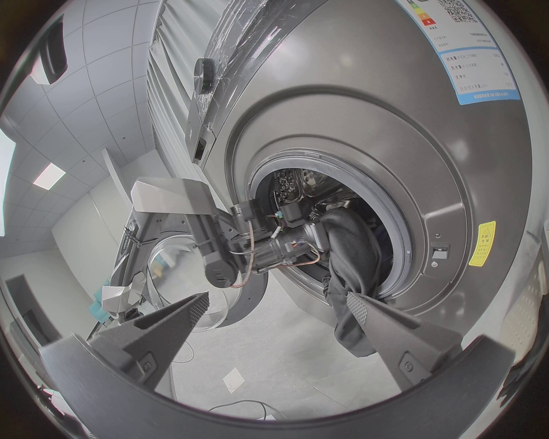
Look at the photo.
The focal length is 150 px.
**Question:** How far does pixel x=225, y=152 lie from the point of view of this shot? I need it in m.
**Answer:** 0.266 m

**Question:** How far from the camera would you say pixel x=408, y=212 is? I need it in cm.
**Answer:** 11.7 cm

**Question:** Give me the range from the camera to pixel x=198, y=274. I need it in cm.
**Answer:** 40.0 cm

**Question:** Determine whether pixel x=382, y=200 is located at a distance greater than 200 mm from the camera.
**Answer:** no

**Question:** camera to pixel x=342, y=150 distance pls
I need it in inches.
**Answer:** 5.3 in

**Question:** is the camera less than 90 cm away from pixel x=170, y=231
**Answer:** yes

